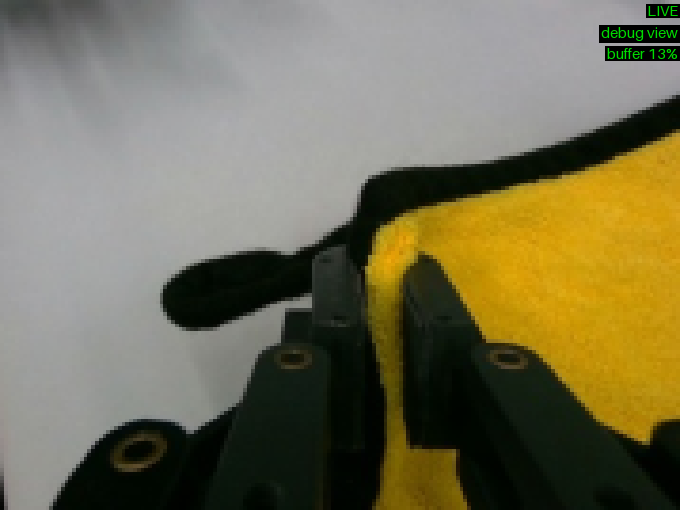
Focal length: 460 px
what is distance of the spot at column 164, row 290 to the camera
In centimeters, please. ~15.8 centimetres
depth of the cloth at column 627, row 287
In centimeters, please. ~11.9 centimetres
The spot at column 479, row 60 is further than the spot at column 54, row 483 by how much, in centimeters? ~6.0 centimetres
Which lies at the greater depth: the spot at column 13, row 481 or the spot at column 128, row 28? the spot at column 128, row 28
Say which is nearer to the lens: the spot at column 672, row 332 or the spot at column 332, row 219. the spot at column 672, row 332
